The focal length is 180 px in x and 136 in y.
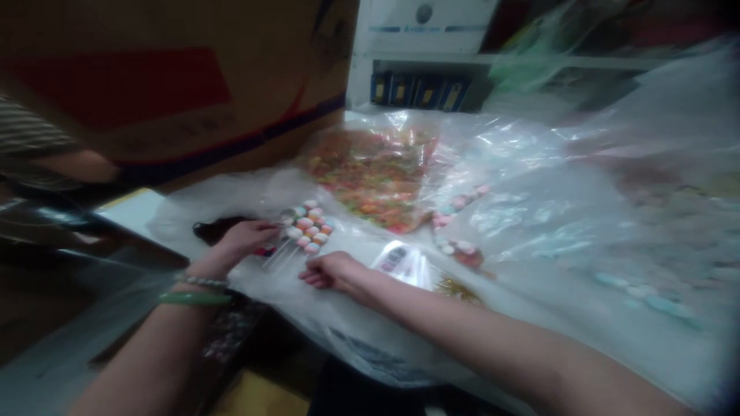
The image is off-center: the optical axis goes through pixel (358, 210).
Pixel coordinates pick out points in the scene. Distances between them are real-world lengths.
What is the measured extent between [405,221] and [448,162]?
0.827ft

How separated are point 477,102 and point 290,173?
111.1 centimetres

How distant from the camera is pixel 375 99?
44.68 inches

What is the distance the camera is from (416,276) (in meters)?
0.35

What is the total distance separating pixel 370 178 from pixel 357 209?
6.60 inches

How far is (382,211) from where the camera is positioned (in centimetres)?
44.2

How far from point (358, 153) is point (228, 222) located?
428 mm

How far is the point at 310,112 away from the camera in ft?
1.82

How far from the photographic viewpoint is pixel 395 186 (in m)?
0.54

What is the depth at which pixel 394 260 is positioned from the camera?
14.54 inches

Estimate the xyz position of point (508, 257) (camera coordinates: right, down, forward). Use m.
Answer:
(0.152, 0.064, 0.187)

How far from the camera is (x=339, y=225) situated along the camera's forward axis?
1.427 ft

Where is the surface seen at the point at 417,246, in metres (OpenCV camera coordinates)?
(0.124, 0.101, 0.392)

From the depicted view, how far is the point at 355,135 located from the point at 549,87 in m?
0.86

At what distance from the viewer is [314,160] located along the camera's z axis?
56.7 centimetres

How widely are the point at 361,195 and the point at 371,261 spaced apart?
0.23 m

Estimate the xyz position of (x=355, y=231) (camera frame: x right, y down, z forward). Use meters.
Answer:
(-0.010, 0.065, 0.421)

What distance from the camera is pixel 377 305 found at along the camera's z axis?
23.7cm
